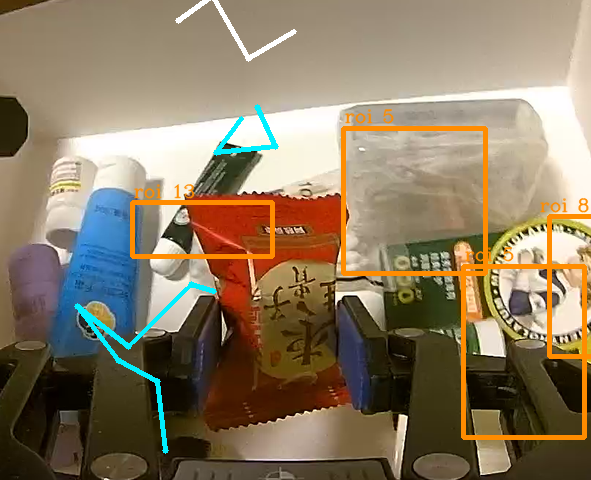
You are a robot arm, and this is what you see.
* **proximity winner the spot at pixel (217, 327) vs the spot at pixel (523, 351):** the spot at pixel (523, 351)
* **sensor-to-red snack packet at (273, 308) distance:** 5.1 in
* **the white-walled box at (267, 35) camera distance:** 10.1 in
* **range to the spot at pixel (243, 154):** 11.6 in
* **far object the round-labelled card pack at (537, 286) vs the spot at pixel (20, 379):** the round-labelled card pack at (537, 286)
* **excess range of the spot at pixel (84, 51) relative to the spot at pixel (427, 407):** 7.5 in
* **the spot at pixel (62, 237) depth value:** 10.7 in
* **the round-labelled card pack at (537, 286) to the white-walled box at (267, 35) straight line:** 6.9 in
